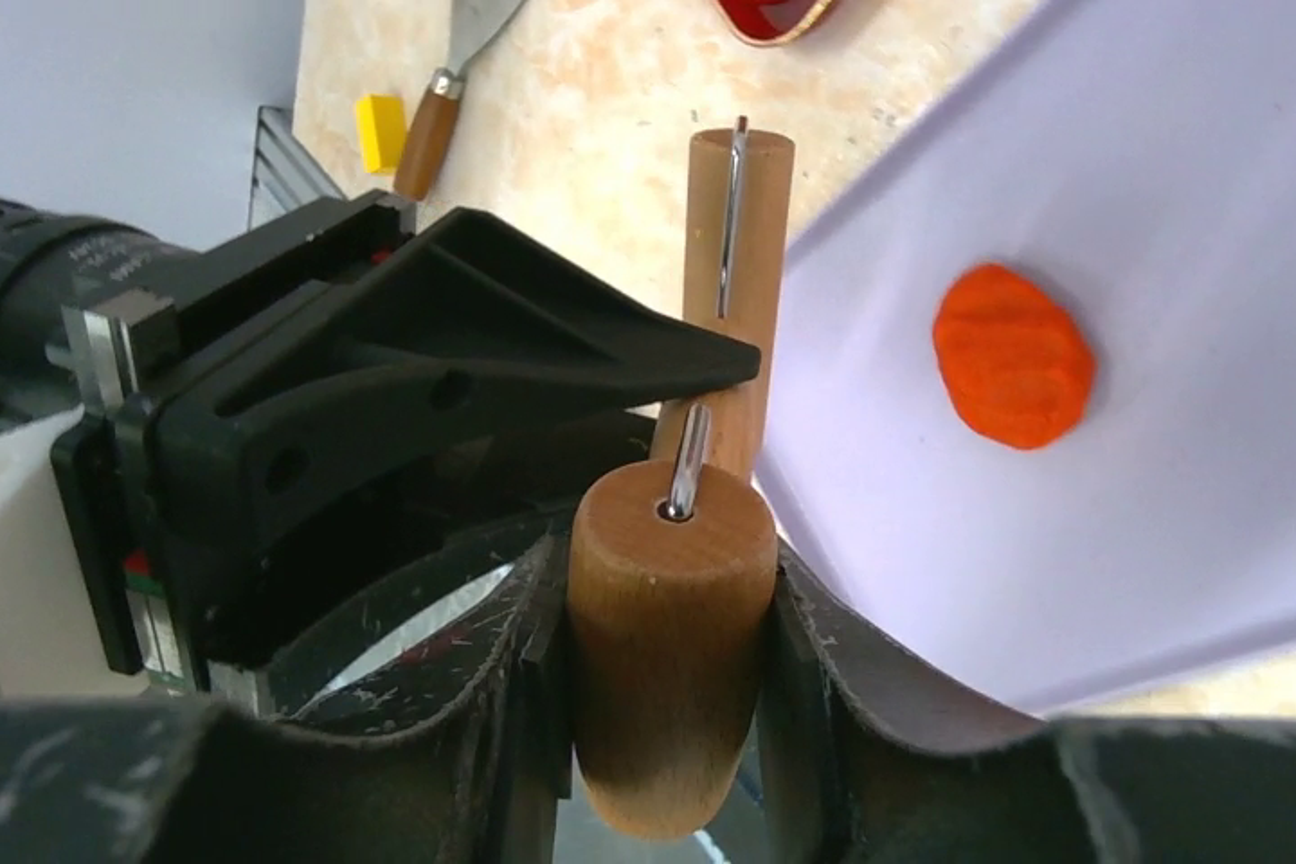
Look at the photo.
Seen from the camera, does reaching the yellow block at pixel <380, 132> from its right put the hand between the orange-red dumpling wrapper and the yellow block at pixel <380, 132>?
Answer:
Yes
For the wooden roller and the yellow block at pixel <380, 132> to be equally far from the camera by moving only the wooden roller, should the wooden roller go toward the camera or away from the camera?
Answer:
Away from the camera
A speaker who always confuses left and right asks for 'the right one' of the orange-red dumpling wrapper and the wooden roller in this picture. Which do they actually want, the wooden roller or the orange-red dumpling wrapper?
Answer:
The wooden roller
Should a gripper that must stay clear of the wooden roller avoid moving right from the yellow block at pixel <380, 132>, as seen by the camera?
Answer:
Yes
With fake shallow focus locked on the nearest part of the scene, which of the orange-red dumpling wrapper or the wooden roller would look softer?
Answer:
The orange-red dumpling wrapper
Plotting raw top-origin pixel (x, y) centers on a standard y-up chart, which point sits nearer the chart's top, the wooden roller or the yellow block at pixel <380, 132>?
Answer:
The wooden roller
